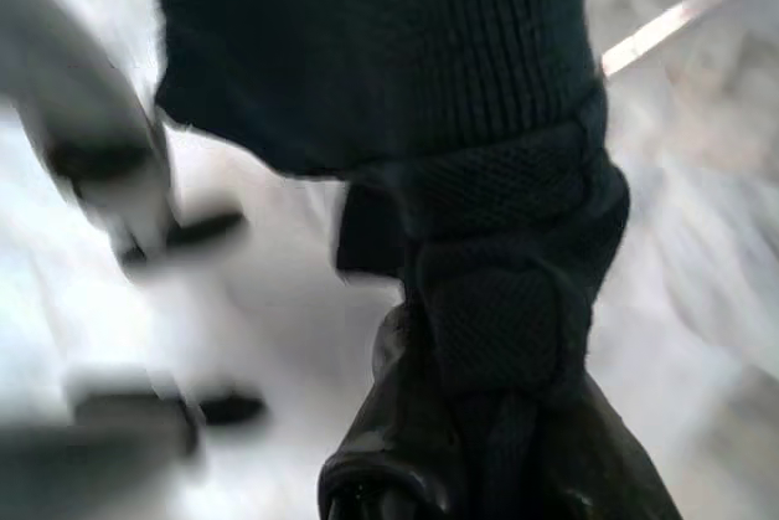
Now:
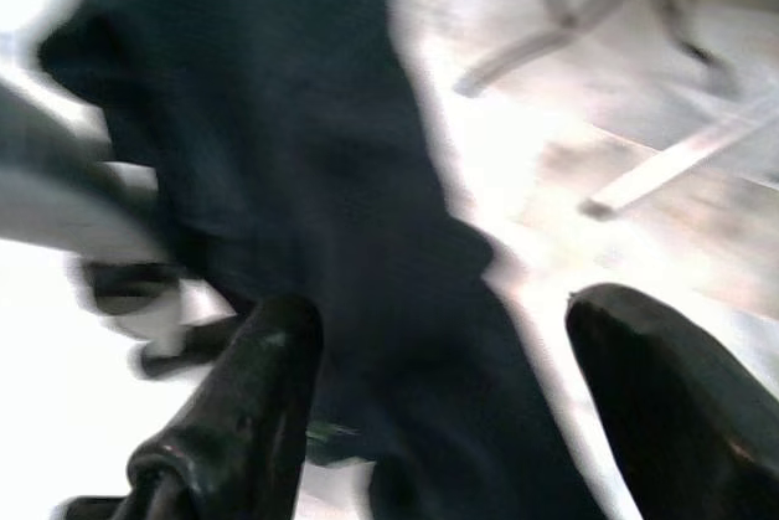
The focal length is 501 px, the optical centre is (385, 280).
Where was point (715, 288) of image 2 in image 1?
[736, 167]
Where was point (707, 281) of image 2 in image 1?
[729, 160]
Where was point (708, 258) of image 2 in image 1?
[733, 136]
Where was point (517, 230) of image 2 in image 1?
hidden
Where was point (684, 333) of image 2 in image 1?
on the gripper
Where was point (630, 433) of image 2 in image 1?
on the gripper
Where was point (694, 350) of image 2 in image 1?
on the gripper
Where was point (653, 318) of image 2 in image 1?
on the gripper
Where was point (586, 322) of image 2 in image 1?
on the gripper
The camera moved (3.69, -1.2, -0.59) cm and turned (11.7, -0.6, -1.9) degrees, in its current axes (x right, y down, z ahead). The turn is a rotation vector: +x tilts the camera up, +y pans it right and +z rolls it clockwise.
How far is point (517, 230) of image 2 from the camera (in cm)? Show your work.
Match in image 1: hidden, so can't triangulate
Depth by eye ≈ 91.4 cm
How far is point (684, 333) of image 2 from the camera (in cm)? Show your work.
Match in image 1: it moves with the camera, so can't triangulate
Depth by eye ≈ 7.2 cm
